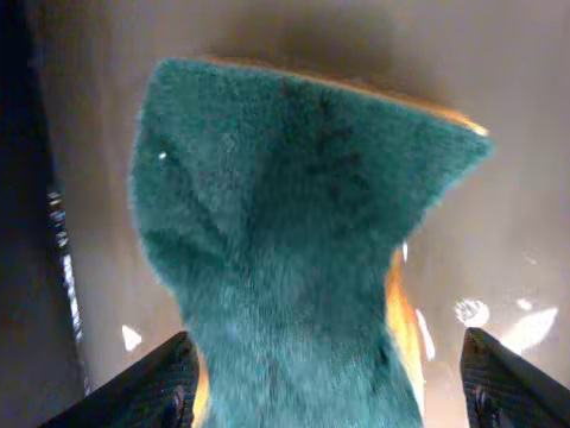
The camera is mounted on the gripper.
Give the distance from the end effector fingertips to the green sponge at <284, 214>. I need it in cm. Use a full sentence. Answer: The Euclidean distance from the gripper fingertips to the green sponge at <284, 214> is 4 cm.
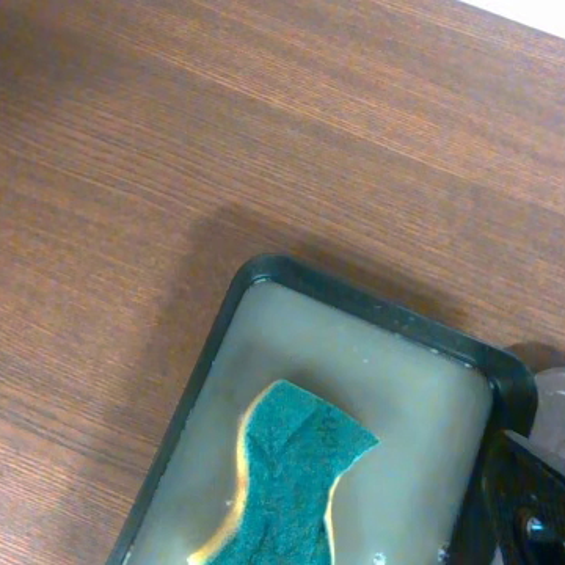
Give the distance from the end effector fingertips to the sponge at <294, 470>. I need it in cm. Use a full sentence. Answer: The Euclidean distance from the gripper fingertips to the sponge at <294, 470> is 20 cm.
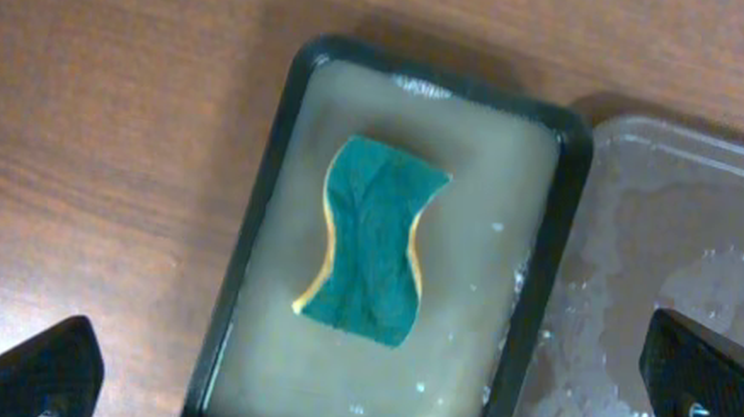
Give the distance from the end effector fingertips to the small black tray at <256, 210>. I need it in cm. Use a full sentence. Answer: The Euclidean distance from the gripper fingertips to the small black tray at <256, 210> is 27 cm.
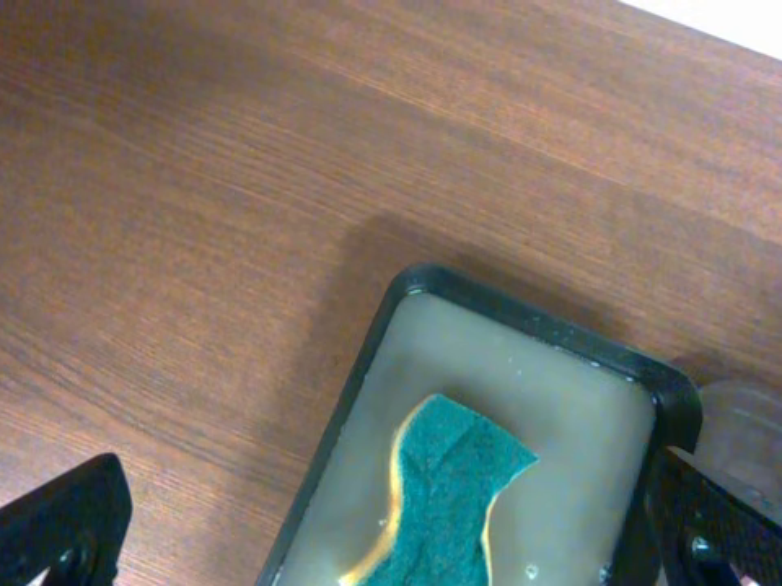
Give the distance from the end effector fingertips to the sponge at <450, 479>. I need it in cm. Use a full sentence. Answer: The Euclidean distance from the gripper fingertips to the sponge at <450, 479> is 20 cm.
